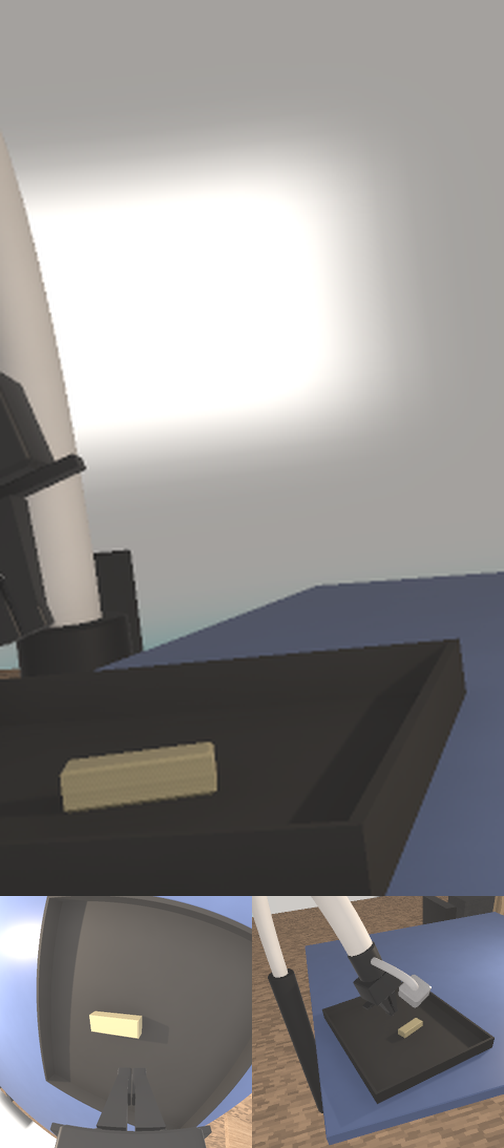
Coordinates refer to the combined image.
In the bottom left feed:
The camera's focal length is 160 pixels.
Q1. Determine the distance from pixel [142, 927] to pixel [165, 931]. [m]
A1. 0.024 metres

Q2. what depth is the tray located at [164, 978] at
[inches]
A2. 6.3 inches

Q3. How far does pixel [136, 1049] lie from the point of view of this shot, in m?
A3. 0.208 metres

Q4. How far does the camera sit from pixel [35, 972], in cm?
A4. 22.4 centimetres

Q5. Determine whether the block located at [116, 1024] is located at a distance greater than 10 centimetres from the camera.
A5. yes

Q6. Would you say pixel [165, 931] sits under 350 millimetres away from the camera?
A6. yes

